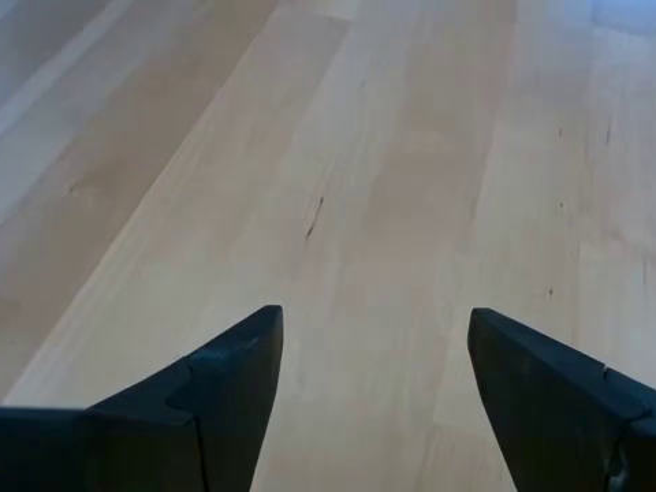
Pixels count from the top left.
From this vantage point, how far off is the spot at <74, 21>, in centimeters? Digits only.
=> 25.4
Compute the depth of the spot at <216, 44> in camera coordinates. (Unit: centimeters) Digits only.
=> 25.0
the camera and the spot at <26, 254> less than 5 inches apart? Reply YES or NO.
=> NO.
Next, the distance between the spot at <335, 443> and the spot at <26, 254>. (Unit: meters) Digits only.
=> 0.142
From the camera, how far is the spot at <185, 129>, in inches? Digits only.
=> 8.5
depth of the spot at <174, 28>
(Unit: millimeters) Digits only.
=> 256
